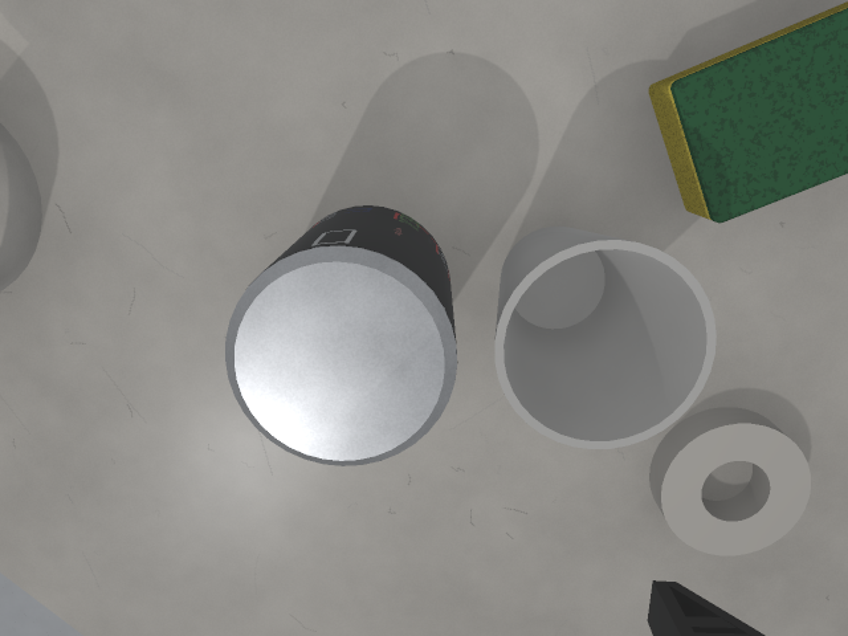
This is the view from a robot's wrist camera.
How far laterally do the gripper fingers have to travel to be aligned with the cup (centimeters)? Reply in plain English. 9.1 cm right or so.
Suppose you drive the end effector forward by 5.1 cm. Would you still come up short of the can? Write 1 for yes and 0 for no. 1
State the lateral offset of the sponge with respect to the gripper tips. Answer in centimeters. Reply in plain English. About 14.4 cm right, I think.
Side of the roll of tape seen at column 745, row 510 with respect to the end effector: left or right? Reply in plain English. Looks like right.
where's the point at column 16, row 265 from the tool tip, lateral vertical and depth
Answer in centimeters. Reply in plain English. 16.6 cm left, 0.7 cm up and 21.1 cm forward in the gripper frame.
How do I get my jaws over to the point at column 419, row 41? Need all three directions. Answer in centimeters. Reply in plain English. Travel 1.4 cm right, 10.1 cm up and 22.2 cm forward.
